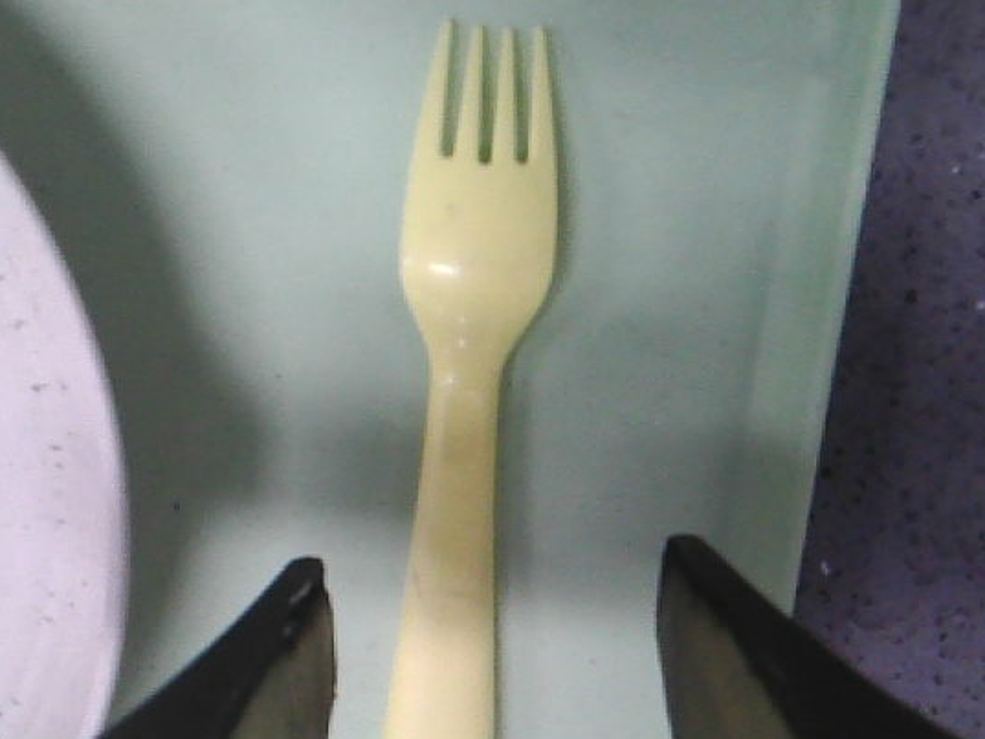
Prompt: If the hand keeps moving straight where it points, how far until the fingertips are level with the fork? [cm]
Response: It's 5.4 cm.

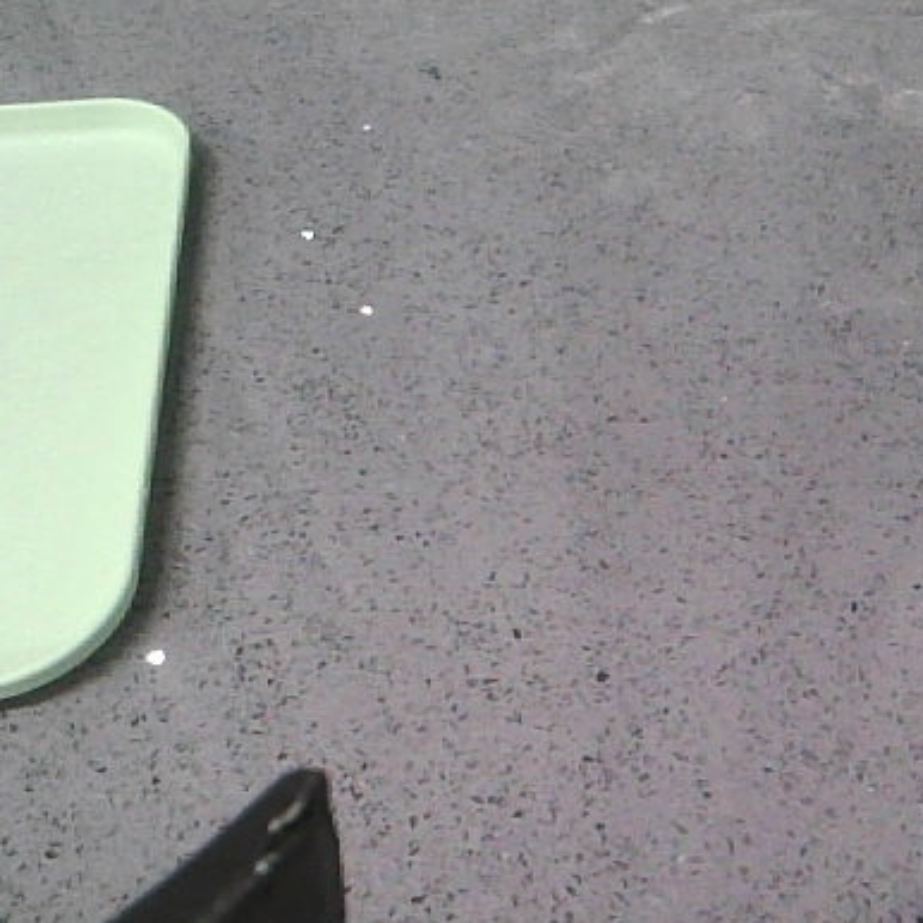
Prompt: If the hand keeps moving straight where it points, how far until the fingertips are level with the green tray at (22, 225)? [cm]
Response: It's 33.7 cm.

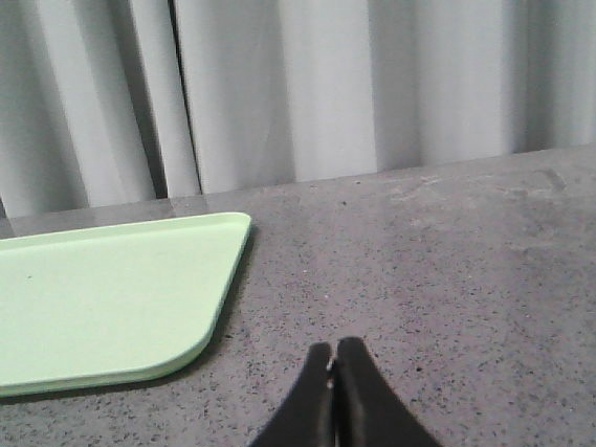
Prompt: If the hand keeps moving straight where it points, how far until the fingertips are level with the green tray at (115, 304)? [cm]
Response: It's 24.9 cm.

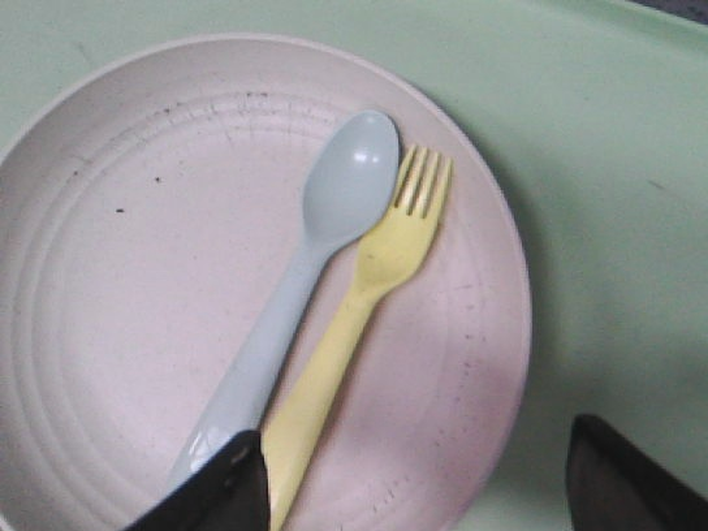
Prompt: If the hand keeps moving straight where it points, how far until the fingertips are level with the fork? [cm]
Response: It's 13.4 cm.

